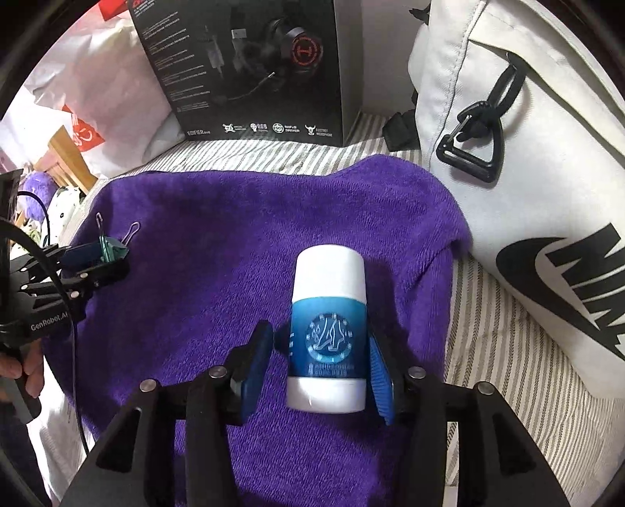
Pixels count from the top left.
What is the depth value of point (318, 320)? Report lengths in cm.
Depth: 9.7 centimeters.
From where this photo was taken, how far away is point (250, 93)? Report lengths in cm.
Looks like 17.6 centimeters.
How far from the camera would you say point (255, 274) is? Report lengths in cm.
Approximately 15.0 centimeters.
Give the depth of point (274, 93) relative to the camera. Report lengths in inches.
Close to 6.8 inches.
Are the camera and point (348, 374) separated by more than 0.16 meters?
Nope
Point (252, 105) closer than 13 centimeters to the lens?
Nope
